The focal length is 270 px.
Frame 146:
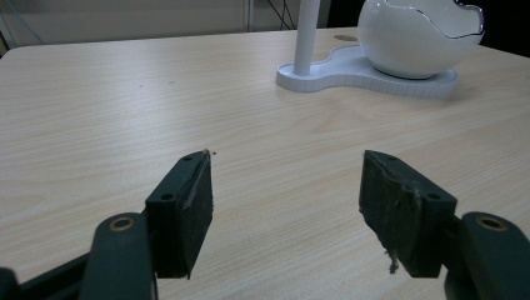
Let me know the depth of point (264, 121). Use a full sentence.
From the lens, point (264, 121) is about 0.252 m away.
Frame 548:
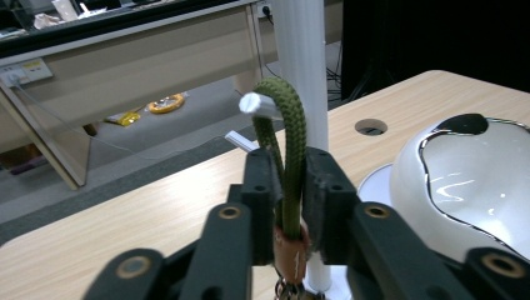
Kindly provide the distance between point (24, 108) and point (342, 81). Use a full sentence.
A string stretched from point (24, 108) to point (342, 81) would measure 1.518 m.
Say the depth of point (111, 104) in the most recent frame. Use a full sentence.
The camera sees point (111, 104) in the most recent frame at a depth of 1.359 m.
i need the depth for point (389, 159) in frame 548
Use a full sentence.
The camera's distance to point (389, 159) in frame 548 comes out to 0.372 m.
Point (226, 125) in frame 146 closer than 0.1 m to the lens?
Nope
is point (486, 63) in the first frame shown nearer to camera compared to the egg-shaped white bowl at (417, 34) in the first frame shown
Nope
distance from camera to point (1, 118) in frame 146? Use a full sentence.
From the lens, point (1, 118) in frame 146 is about 0.231 m away.
